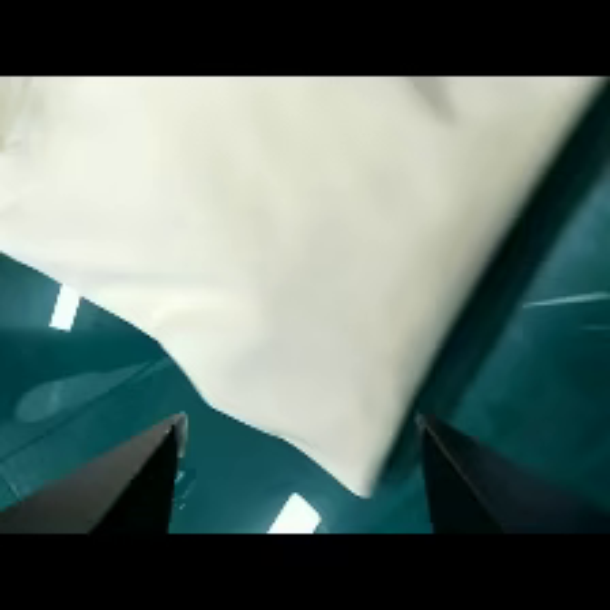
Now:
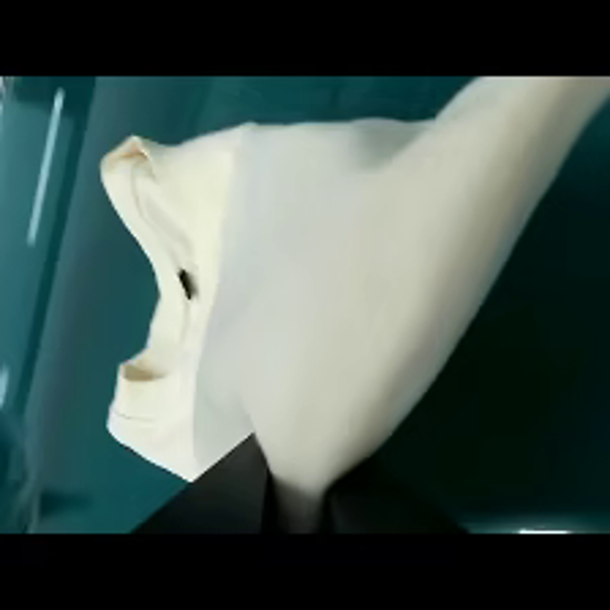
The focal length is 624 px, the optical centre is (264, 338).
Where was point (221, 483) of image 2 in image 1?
on the gripper
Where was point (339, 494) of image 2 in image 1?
on the gripper
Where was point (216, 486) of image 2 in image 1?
on the gripper
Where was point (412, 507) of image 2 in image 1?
on the gripper
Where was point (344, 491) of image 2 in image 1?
on the gripper
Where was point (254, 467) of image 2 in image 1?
on the gripper
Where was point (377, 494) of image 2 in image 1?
on the gripper
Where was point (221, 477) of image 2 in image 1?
on the gripper
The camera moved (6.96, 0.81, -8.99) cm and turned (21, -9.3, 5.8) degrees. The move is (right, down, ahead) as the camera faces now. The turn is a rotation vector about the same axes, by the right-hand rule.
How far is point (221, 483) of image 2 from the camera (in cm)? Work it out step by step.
In image 1: it moves with the camera, so can't triangulate
Depth by eye ~ 12.2 cm
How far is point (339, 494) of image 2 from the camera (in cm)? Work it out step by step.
In image 1: it moves with the camera, so can't triangulate
Depth by eye ~ 12.5 cm
